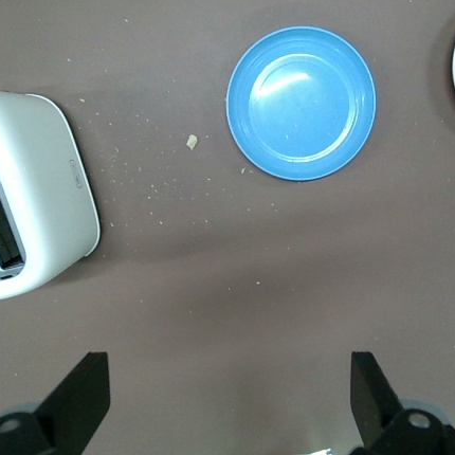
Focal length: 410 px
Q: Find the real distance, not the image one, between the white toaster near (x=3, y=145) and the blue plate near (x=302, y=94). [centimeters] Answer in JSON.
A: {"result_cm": 35.8}
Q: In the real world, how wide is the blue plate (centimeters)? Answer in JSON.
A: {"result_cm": 19.8}
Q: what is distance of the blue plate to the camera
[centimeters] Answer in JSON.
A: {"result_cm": 55.3}
